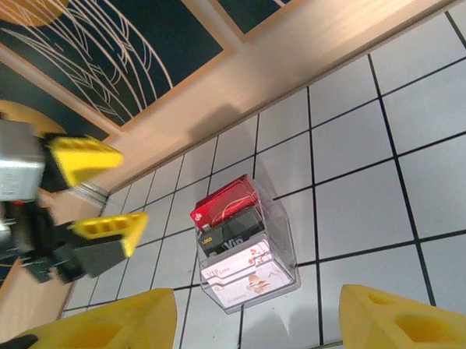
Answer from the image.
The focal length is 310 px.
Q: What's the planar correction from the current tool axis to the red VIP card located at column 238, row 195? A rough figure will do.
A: Move 2 cm to the left and 9 cm down.
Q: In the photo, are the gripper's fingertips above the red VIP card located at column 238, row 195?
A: No.
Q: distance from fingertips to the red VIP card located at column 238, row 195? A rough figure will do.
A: That's about 27 cm.
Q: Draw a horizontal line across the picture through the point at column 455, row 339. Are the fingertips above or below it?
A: In the picture, the fingertips are above the point at column 455, row 339.
